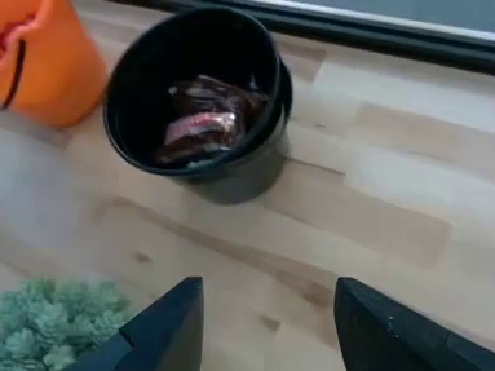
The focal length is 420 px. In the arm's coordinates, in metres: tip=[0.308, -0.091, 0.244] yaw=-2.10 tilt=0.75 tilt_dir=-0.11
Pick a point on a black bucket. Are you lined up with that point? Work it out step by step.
Black bucket: at (212, 43)
Spot straight below the gripper: (366, 346)
Gap right in the image ≈ -0.098 m
Gap up in the image ≈ 0.249 m
Image right, in the arm's axes = (cos(yaw), sin(yaw)) = (cos(-2.10), sin(-2.10)) = (-0.505, -0.863)
Image up, in the arm's axes = (-sin(yaw), cos(yaw)) = (0.863, -0.505)
Move = gap right × image right + gap up × image up = -0.098 × (-0.505, -0.863) + 0.249 × (0.863, -0.505) = (0.264, -0.041) m
Target = tip + move = (0.308, -0.091) + (0.264, -0.041) = (0.572, -0.132) m
Length of the move = √(0.264² + (-0.041)²) = 0.267 m
Lined up (within 0.02 m)? 0.267 ≥ 0.02, so no
